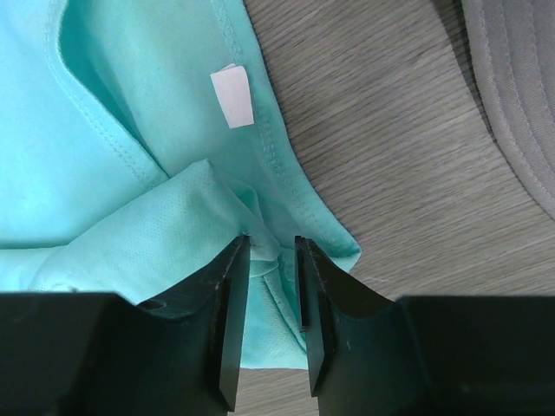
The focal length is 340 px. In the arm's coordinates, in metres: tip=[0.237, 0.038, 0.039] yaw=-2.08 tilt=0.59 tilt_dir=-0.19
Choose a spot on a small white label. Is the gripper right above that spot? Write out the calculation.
Small white label: at (230, 81)
Spot straight below the gripper: (282, 230)
Gap right in the picture ≈ -0.023 m
Gap up in the picture ≈ 0.070 m
Picture right, in the arm's axes = (cos(yaw), sin(yaw)) = (cos(-2.08), sin(-2.08)) = (-0.487, -0.873)
Picture up, in the arm's axes = (-sin(yaw), cos(yaw)) = (0.873, -0.487)
Move = gap right × picture right + gap up × picture up = -0.023 × (-0.487, -0.873) + 0.070 × (0.873, -0.487) = (0.072, -0.014) m
Target = tip + move = (0.237, 0.038) + (0.072, -0.014) = (0.309, 0.024) m
Distance to move = √(0.072² + (-0.014)²) = 0.073 m
Lined up (within 0.02 m)? 0.073 ≥ 0.02, so no
